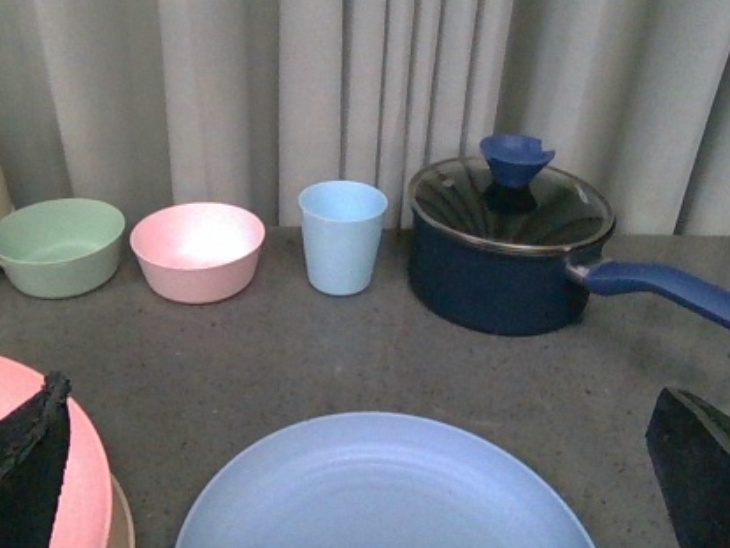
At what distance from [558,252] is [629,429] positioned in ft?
0.436

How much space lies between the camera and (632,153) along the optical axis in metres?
0.716

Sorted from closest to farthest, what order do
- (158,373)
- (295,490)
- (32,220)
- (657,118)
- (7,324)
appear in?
1. (295,490)
2. (158,373)
3. (7,324)
4. (32,220)
5. (657,118)

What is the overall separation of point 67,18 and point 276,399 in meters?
0.382

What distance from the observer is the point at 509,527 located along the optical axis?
413mm

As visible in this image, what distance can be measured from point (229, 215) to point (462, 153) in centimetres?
23.2

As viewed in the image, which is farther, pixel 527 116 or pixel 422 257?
pixel 527 116

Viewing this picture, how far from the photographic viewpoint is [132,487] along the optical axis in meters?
0.425

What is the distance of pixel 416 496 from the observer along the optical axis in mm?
429

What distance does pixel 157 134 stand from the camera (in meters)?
0.681

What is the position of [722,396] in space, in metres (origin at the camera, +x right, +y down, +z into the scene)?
(0.259, 0.089, 0.537)

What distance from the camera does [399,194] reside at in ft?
2.310

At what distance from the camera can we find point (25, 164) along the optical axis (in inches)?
27.53

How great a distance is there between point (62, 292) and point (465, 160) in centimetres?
37.9

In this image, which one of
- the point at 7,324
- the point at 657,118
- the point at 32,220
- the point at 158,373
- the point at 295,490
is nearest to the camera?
the point at 295,490

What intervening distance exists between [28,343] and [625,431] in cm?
44.8

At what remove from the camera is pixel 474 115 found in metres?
0.658

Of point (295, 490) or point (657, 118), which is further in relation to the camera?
point (657, 118)

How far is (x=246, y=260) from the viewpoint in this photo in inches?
23.05

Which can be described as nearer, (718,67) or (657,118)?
(718,67)

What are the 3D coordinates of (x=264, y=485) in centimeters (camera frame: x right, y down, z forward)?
(-6.0, 12.5, 41.3)

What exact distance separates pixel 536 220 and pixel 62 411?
50.9cm

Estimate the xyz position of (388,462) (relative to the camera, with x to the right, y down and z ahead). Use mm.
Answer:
(14, 118, 445)
